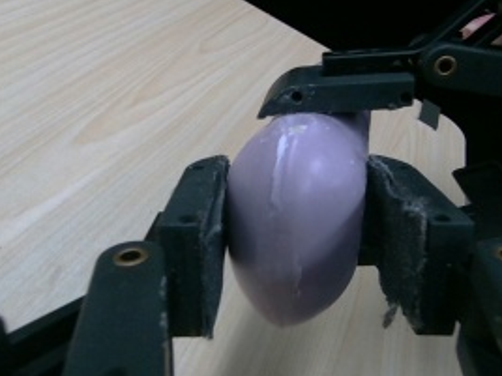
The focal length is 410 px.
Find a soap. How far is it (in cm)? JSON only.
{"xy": [296, 216], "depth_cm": 8.0}
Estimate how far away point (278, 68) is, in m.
0.381
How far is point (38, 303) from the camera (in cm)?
17.0
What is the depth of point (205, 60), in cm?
34.6
